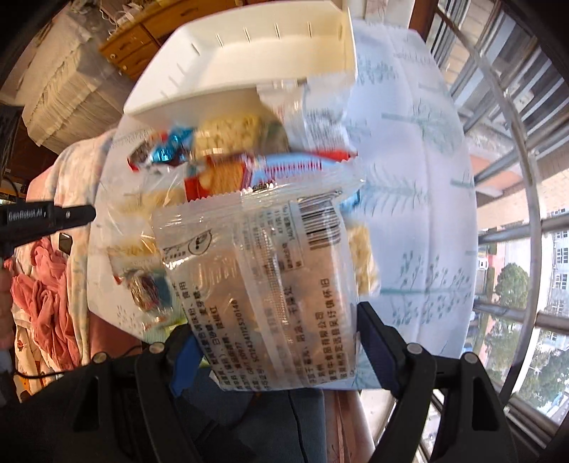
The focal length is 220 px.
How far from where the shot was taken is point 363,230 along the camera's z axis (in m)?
0.190

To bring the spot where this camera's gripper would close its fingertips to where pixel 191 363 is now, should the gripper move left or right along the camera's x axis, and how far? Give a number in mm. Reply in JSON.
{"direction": "left", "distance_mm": 43}

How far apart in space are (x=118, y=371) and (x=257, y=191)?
3.76 inches

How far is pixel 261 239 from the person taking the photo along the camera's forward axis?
0.274 feet

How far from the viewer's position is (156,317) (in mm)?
253

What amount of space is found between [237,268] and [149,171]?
0.302m

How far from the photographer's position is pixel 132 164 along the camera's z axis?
25.2 cm

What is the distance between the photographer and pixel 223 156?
0.224 m

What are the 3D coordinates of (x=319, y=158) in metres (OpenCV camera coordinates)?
(0.031, -0.079, 0.184)

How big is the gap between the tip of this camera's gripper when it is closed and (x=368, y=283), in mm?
95

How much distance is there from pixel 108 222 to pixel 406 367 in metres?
0.437

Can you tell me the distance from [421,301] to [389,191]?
12.8 cm

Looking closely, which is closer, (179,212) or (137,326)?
(179,212)

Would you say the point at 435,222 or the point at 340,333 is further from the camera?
the point at 435,222

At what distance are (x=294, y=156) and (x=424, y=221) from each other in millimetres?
159

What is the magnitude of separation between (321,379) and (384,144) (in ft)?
0.813

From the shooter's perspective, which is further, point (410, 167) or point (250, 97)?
point (410, 167)

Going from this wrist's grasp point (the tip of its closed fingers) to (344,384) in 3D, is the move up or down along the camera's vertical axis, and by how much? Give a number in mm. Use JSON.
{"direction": "down", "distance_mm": 126}

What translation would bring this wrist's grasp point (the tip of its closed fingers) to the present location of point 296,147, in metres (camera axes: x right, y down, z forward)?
(0.009, -0.129, 0.062)

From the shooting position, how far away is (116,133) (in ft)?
1.040

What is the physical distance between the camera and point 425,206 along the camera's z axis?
8.18 inches

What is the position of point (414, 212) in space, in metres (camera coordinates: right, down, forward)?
(0.144, -0.037, 0.210)

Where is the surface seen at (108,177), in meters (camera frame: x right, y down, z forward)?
(-0.343, -0.133, 0.304)

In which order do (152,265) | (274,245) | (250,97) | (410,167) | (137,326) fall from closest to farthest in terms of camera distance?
1. (274,245)
2. (250,97)
3. (410,167)
4. (152,265)
5. (137,326)

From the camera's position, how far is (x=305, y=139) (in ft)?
0.580

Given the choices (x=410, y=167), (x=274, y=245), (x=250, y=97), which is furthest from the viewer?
(x=410, y=167)

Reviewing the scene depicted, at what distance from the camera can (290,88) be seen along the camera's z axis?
154 millimetres
